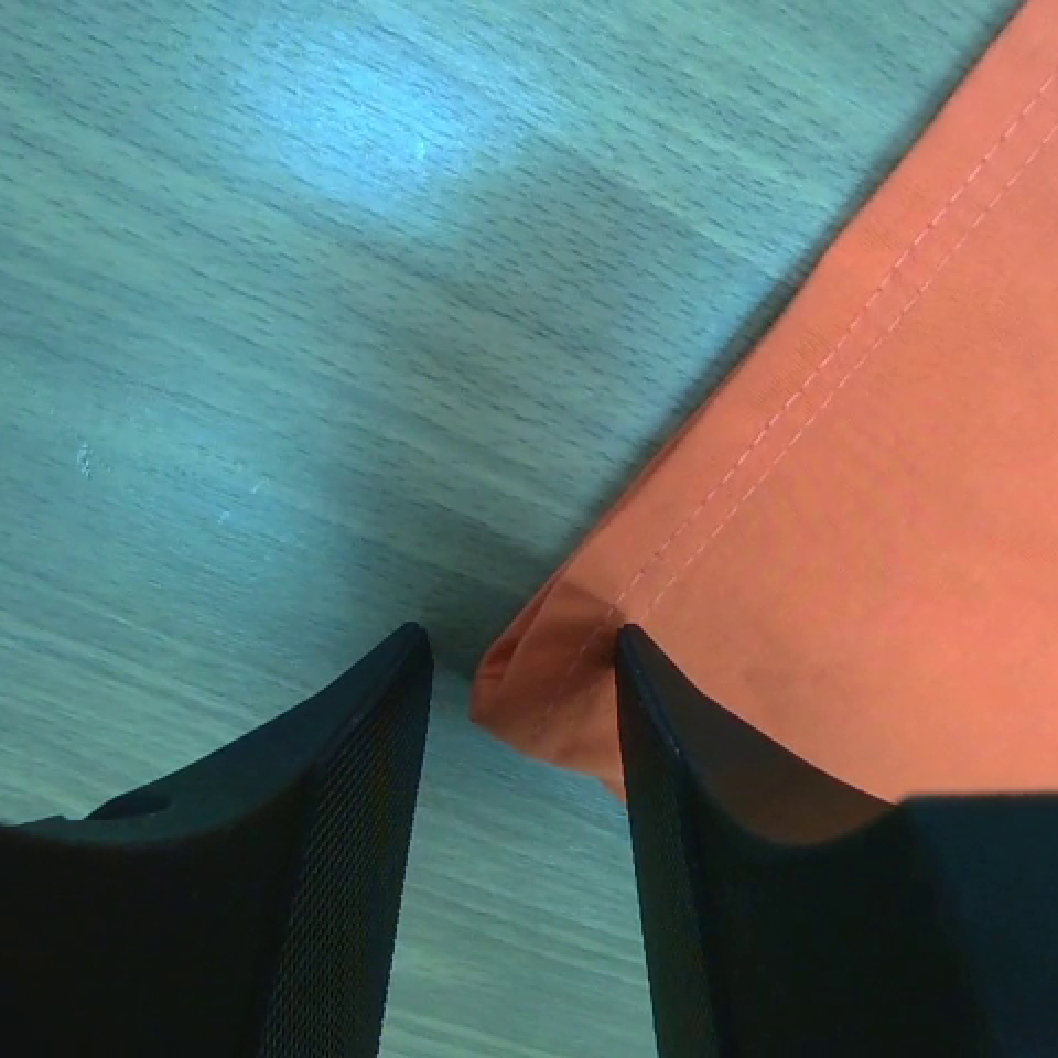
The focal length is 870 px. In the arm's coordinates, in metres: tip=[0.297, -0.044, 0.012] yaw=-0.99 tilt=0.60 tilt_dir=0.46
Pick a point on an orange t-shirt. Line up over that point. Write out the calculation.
Orange t-shirt: at (940, 541)
Going straight down, the gripper lands at: (518, 629)
Gap right in the image: about 0.076 m
Gap up in the image: about 0.014 m
Image right, in the arm's axes = (cos(yaw), sin(yaw)) = (cos(-0.99), sin(-0.99)) = (0.549, -0.836)
Image up, in the arm's axes = (-sin(yaw), cos(yaw)) = (0.836, 0.549)
Move = gap right * image right + gap up * image up = 0.076 * (0.549, -0.836) + 0.014 * (0.836, 0.549) = (0.053, -0.056) m
Goal = tip + move = (0.297, -0.044) + (0.053, -0.056) = (0.350, -0.100) m
Distance to move = sqrt(0.053^2 + (-0.056)^2) = 0.077 m
Lined up before moving (within 0.02 m)? 0.077 >= 0.02, so no
